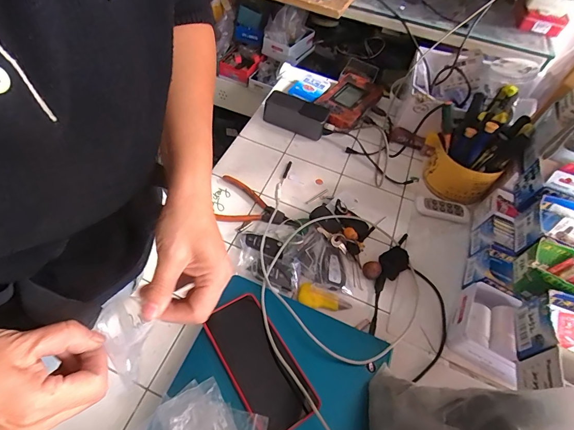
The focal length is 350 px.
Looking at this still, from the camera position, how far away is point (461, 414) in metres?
0.325

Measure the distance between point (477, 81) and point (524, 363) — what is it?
0.630 meters

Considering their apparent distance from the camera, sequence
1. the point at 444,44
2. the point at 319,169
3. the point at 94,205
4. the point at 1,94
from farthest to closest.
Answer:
the point at 444,44
the point at 319,169
the point at 94,205
the point at 1,94

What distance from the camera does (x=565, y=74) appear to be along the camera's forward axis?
0.655 m

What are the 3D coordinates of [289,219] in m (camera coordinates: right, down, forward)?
(0.003, 0.008, 0.600)

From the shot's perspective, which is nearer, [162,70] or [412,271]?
[162,70]

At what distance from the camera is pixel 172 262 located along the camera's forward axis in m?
0.256

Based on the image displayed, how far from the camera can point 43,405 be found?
0.624 feet

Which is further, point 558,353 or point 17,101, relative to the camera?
point 558,353

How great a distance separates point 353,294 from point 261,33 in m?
0.864

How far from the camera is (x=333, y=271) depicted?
1.782ft

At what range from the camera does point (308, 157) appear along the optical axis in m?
0.714

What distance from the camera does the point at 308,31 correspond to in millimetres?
1093

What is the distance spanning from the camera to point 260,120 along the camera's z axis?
0.749 metres

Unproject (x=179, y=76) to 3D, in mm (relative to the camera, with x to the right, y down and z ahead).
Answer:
(-93, -120, 294)

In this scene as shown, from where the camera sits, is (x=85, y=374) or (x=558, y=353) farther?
(x=558, y=353)

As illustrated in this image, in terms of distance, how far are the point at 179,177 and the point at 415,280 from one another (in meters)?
0.431

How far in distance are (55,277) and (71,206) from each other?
0.100 m

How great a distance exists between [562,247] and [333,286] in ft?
0.914

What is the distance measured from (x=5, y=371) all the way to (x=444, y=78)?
91.0 cm

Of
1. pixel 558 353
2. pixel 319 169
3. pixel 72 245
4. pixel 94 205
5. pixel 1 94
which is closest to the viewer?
pixel 1 94

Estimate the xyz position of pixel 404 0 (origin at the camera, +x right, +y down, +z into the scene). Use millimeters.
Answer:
(277, -512, 868)

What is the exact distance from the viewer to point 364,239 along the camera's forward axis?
1.997 ft
